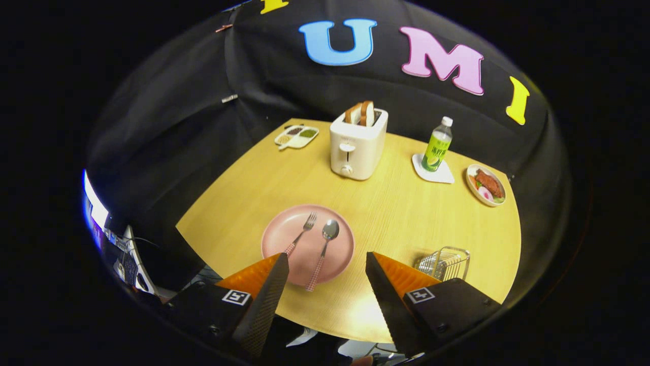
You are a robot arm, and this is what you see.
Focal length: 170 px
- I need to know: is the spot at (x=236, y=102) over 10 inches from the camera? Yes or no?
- yes
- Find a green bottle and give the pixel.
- (x=437, y=146)
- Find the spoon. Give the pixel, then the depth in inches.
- (x=325, y=244), 14.1 inches
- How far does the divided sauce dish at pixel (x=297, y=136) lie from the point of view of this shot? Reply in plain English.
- The depth of the divided sauce dish at pixel (x=297, y=136) is 27.2 inches.
